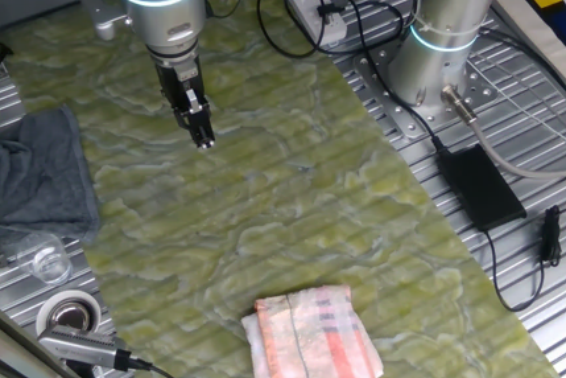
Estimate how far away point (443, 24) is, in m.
1.03
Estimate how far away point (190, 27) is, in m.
0.73
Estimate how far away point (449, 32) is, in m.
1.04
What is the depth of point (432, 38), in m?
1.07
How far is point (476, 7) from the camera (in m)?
0.99
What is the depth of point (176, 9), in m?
0.70
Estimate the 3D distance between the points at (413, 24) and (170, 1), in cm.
55.2
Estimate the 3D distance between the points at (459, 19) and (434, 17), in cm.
4.2
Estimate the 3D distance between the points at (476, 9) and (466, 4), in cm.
2.8
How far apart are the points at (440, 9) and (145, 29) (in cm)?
52.3
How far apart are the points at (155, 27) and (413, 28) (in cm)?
55.3
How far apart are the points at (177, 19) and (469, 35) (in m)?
0.57
